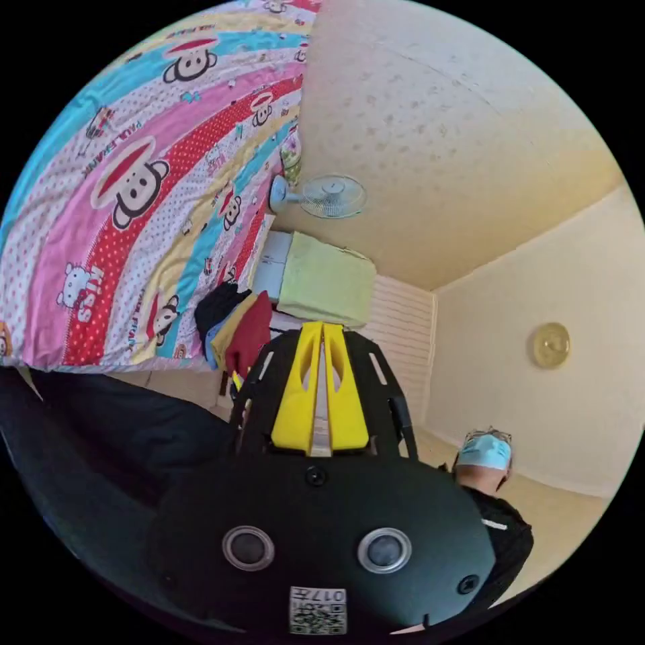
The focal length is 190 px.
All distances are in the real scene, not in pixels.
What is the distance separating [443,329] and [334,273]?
2043 mm

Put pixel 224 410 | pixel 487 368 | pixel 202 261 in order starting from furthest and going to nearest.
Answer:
pixel 224 410 > pixel 487 368 > pixel 202 261

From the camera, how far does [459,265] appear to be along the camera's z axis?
2.177 meters

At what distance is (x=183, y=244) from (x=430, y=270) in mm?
2966

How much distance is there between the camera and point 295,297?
2241 mm

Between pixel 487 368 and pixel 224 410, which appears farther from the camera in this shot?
pixel 224 410

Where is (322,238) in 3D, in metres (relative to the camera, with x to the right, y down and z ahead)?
(-0.030, -1.251, 2.434)

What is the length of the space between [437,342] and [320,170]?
3020mm

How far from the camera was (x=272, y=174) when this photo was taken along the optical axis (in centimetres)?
101.6

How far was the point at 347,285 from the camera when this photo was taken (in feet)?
8.122

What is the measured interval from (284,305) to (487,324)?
2.594m

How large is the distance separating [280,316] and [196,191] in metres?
2.085

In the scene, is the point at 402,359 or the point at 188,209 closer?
the point at 188,209

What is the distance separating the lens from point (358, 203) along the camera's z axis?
1152mm

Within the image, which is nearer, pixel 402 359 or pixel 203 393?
pixel 203 393

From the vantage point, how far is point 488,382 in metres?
1.691

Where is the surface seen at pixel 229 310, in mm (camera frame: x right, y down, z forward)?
(-427, -84, 789)

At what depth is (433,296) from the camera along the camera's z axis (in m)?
3.141

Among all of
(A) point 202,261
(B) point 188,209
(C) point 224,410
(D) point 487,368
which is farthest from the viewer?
(C) point 224,410

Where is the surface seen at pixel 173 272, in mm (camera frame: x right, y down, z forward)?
(-510, -192, 504)

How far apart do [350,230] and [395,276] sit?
1.227 m

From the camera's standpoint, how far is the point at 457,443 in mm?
1889

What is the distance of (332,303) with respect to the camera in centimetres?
237.0
